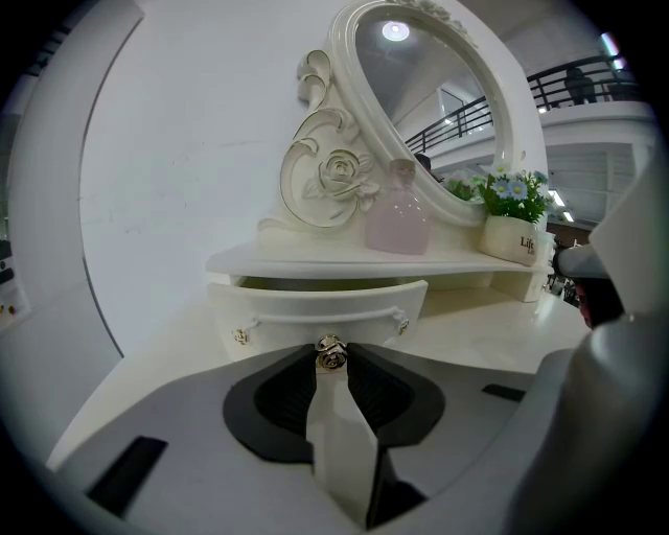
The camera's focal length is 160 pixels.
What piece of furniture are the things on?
They are on a white dressing table.
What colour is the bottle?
The bottle is pale pink.
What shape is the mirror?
An oval
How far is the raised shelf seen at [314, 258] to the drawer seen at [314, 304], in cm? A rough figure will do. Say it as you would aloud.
three centimetres
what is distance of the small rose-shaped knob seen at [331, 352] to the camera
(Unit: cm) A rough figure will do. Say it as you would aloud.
ten centimetres
